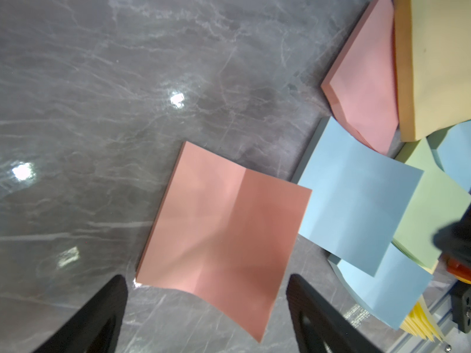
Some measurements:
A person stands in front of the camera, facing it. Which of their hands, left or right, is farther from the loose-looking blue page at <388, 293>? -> right
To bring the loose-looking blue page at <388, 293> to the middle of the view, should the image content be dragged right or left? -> left
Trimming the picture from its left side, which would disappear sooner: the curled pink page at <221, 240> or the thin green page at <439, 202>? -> the curled pink page
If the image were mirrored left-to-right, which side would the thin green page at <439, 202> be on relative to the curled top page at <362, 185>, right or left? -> left
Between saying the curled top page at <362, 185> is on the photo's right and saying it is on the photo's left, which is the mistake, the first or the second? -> the second
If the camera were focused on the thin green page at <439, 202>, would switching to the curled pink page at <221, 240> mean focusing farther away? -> no
